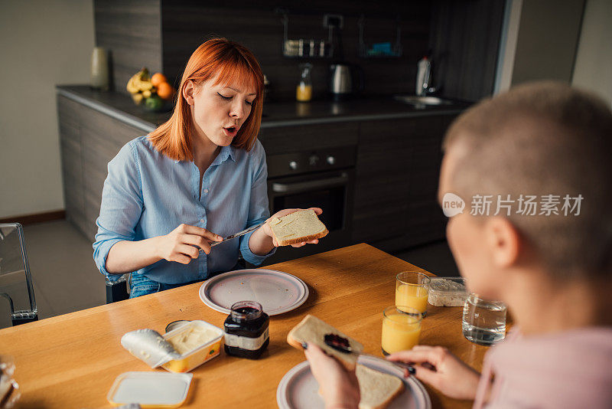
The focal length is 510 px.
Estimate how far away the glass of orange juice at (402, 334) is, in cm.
104.4
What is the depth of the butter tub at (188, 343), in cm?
100.8
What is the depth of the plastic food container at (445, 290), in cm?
127.0
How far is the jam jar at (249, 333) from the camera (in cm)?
101.3
